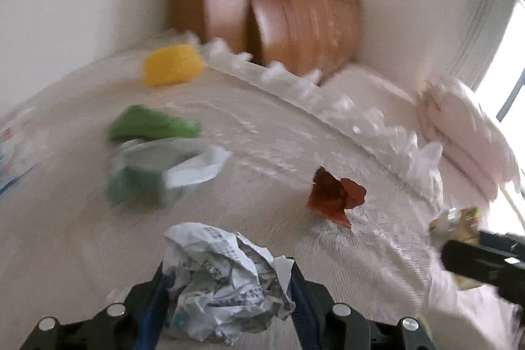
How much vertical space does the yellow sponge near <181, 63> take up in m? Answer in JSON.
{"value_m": 0.049}
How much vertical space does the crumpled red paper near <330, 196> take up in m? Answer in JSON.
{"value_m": 0.037}
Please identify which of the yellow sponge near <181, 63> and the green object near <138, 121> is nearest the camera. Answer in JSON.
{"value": "green object"}
